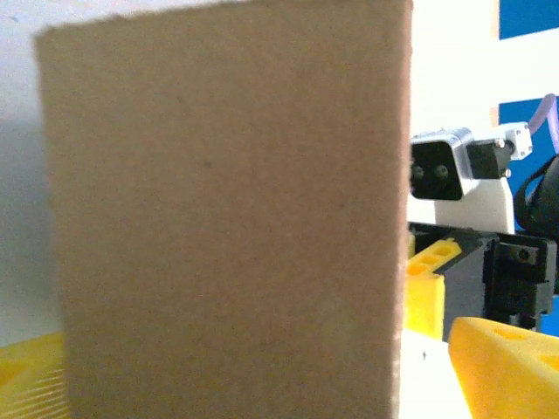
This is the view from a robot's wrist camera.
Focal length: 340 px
Operator: Ranking the spot at (532, 86) and the spot at (35, 146) by distance from the camera, which comes out farther? Answer in a sentence.
Robot: That would be the spot at (532, 86).
Operator: Please determine whether the spot at (459, 328) is closer to the camera than the spot at (528, 112). Answer yes or no.
Robot: Yes.
Operator: How far from the camera would you say the spot at (460, 260) is? Report lengths in mm. Tell me briefly.
Robot: Roughly 176mm.
Operator: Give the depth of the spot at (40, 275) relative to the camera. Report lengths in mm. Tell me briefly.
Robot: About 89mm.
Operator: how far away is the spot at (492, 264) from the camera in this shot
Report lengths in mm. Answer in a sentence.
Robot: Its depth is about 198mm.
Operator: How far from the spot at (459, 328) is the spot at (35, 146)? Report lengths in mm. Tell me briefly.
Robot: Roughly 120mm in a straight line.
Operator: How long would a straight line from the spot at (492, 264) to the spot at (460, 260) be? Report lengths in mm. Tell me briefly.
Robot: Around 37mm.
